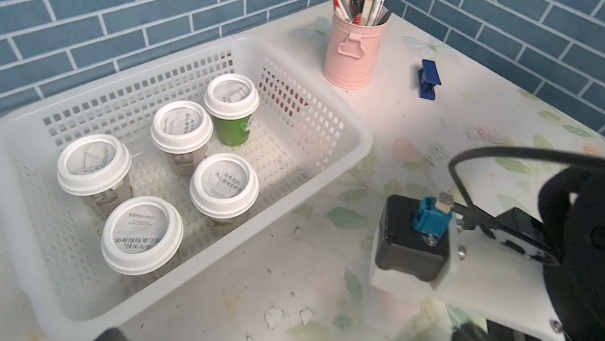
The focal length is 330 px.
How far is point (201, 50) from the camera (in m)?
0.471
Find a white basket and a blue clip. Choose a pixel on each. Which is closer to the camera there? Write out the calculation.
White basket: at (288, 197), depth ≈ 33.0 cm
Blue clip: at (427, 78), depth ≈ 60.6 cm
Depths: 33.0 < 60.6
Answer: white basket
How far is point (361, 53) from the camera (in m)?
0.566
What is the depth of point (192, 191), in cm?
35.1
